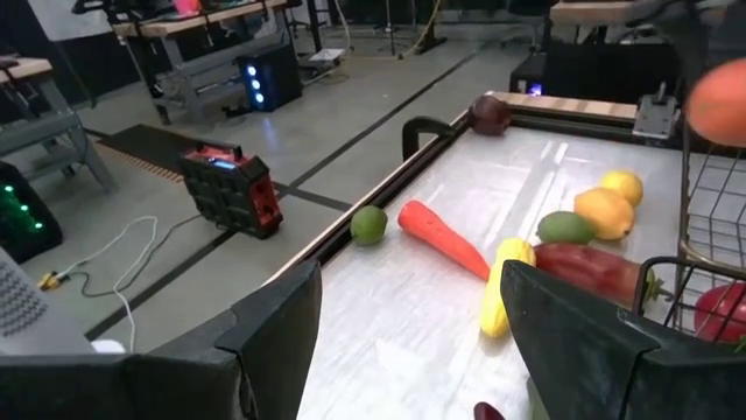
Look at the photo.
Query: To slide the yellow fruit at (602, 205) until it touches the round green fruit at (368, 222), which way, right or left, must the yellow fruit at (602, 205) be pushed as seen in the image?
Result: Left
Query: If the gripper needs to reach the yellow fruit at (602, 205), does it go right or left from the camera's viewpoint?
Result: Right
